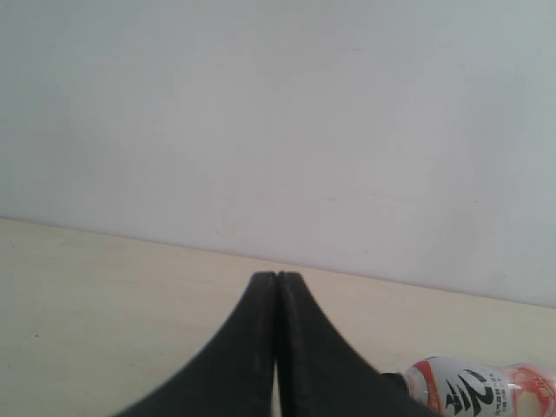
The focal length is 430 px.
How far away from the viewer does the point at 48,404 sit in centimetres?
37.6

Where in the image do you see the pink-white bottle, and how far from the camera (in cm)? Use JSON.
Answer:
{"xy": [474, 387], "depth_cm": 39.9}

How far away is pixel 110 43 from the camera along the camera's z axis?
602 millimetres

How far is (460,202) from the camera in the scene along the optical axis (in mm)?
689

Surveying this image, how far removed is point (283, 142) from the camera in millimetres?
653

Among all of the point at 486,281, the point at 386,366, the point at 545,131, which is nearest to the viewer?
the point at 386,366

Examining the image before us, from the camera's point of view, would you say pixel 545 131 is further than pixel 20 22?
Yes

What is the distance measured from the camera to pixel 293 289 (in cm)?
10.3

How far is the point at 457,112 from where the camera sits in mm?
636

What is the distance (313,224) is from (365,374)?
24.99 inches

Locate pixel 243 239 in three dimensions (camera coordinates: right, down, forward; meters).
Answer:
(-0.055, 0.084, 0.713)

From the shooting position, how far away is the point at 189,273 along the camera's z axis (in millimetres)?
634

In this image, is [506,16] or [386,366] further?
[506,16]

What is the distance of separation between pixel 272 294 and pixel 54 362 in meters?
0.415

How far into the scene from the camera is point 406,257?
2.380ft

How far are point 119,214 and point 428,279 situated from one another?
531 millimetres

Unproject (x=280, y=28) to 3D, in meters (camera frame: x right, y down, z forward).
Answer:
(0.005, -0.223, 0.594)

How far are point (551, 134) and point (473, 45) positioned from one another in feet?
0.611
